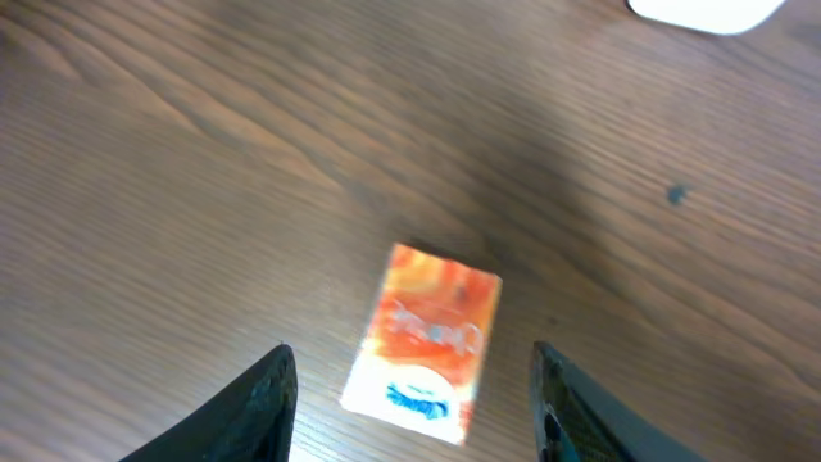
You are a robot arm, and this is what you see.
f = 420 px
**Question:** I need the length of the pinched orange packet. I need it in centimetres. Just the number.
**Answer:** 7.2

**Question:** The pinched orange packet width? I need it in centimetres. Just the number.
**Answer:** 5.0

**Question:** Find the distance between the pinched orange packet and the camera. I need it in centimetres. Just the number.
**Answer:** 17.3

